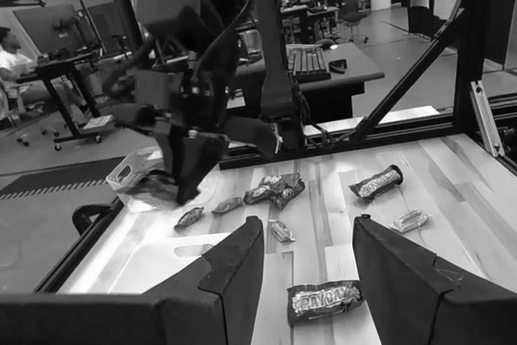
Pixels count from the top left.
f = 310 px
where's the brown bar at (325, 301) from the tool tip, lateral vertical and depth Right: 1.5 in; down: 7.3 in; forward: 6.7 in
